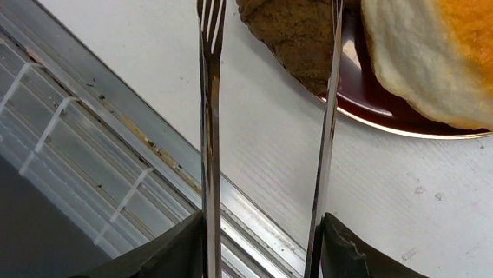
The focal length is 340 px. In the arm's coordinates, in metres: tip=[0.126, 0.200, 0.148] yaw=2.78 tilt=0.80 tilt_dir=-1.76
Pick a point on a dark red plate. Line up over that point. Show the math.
Dark red plate: at (363, 100)
Spot straight below the gripper: (300, 184)
Offset right in the picture ≈ 0.049 m
Offset up in the picture ≈ 0.066 m
Picture right, in the arm's axes = (cos(yaw), sin(yaw)) = (cos(2.78), sin(2.78)) = (-0.935, 0.354)
Picture up, in the arm's axes = (-sin(yaw), cos(yaw)) = (-0.354, -0.935)
Move = offset right × picture right + offset up × picture up = 0.049 × (-0.935, 0.354) + 0.066 × (-0.354, -0.935) = (-0.069, -0.044) m
New position = tip + move = (0.126, 0.200) + (-0.069, -0.044) = (0.057, 0.156) m
Distance to move = √((-0.069)² + (-0.044)²) = 0.082 m
Lined up already (within 0.02 m)? 0.082 ≥ 0.02, so no
